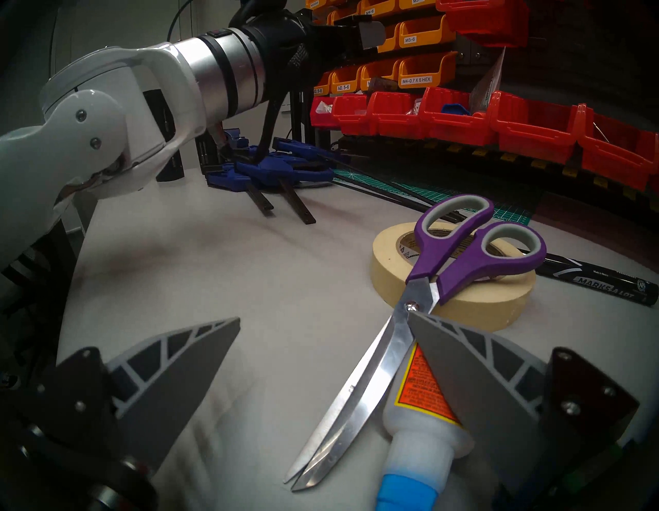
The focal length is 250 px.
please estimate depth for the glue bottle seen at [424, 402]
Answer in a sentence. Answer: Measured from the camera, the glue bottle seen at [424, 402] is 3.3 inches away.
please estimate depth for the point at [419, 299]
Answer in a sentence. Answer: Measured from the camera, the point at [419, 299] is 5.1 inches away.
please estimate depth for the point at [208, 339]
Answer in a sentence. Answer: Measured from the camera, the point at [208, 339] is 3.3 inches away.
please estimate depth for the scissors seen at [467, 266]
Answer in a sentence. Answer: Measured from the camera, the scissors seen at [467, 266] is 5.3 inches away.
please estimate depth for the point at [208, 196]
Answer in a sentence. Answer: Measured from the camera, the point at [208, 196] is 15.9 inches away.
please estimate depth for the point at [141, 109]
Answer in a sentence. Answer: Measured from the camera, the point at [141, 109] is 6.1 inches away.
